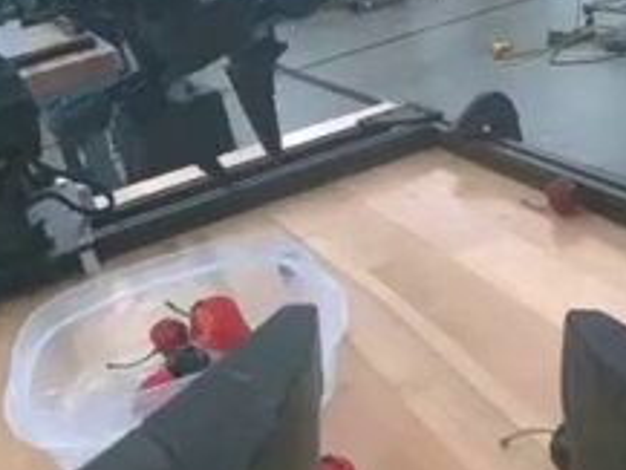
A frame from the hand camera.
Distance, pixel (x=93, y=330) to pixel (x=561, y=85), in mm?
Looks like 3540 mm.

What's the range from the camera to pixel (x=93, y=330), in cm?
Somewhere near 52.2 cm.

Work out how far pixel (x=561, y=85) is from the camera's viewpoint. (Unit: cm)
380.3 cm, roughly.

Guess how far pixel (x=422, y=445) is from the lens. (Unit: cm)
Close to 42.1 cm.

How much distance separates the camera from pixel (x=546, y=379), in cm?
The camera is 44.6 cm from pixel (x=546, y=379).

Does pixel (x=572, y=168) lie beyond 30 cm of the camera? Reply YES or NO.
YES

